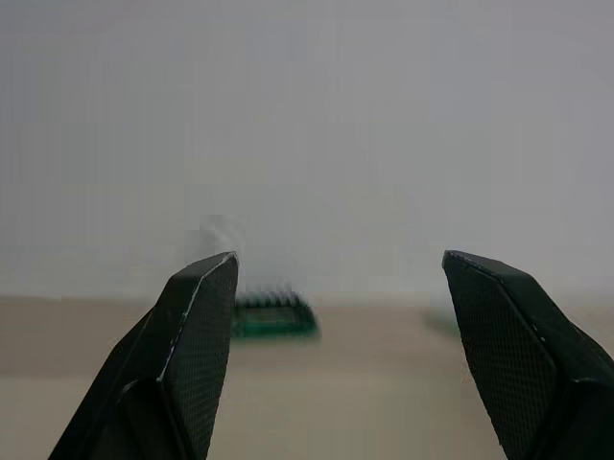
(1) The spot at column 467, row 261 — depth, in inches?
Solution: 3.5 inches
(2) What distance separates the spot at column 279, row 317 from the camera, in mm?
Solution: 565 millimeters
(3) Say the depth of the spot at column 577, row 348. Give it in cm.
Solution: 6.0 centimeters
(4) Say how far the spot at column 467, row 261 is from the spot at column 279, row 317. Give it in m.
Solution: 0.497 meters
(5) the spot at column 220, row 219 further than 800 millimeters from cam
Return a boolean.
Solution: false
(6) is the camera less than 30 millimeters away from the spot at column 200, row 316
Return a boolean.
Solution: false
